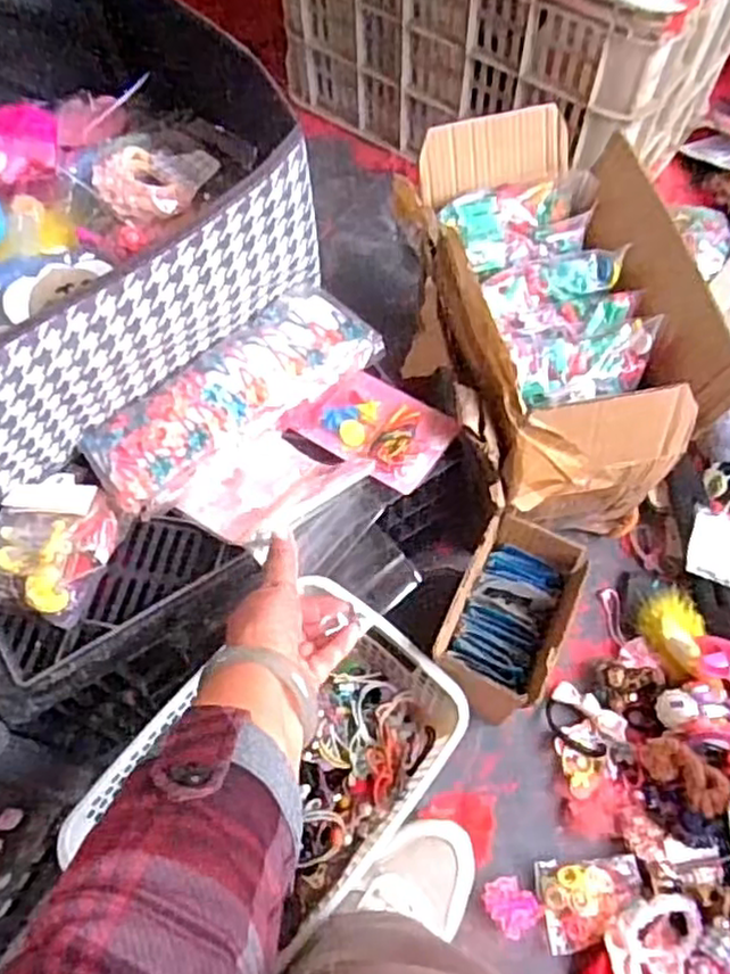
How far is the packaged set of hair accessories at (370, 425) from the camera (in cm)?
62.3
